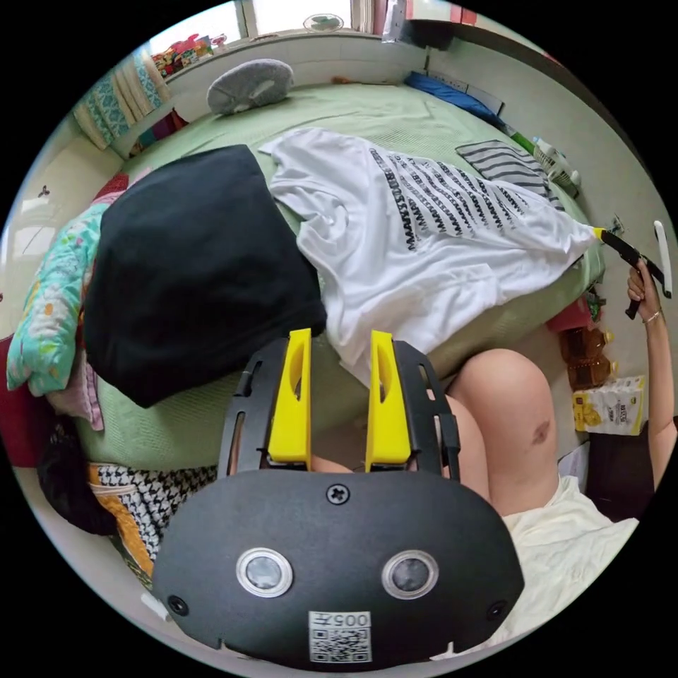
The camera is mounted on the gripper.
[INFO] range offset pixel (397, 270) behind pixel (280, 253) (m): 0.062
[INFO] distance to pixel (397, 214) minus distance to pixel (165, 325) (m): 0.115
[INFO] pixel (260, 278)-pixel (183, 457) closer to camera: pixel (260, 278)
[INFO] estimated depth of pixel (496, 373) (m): 0.220
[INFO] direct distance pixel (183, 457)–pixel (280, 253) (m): 0.375
